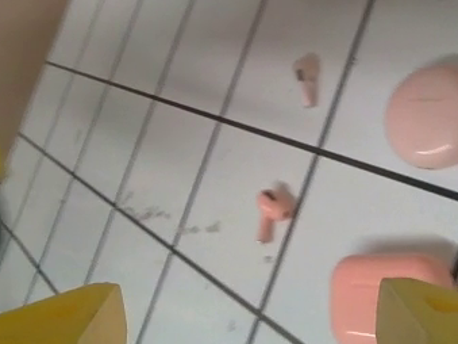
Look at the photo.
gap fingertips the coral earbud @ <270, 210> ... 22.1 centimeters
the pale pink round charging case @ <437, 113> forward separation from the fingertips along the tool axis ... 14.8 centimeters
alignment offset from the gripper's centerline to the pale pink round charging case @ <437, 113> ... 8.7 centimeters right and 3.6 centimeters down
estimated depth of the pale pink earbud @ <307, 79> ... 32.7 centimeters
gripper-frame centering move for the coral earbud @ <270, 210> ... 1.6 centimeters right and 11.9 centimeters down
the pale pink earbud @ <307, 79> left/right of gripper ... right
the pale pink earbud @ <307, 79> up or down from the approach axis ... down
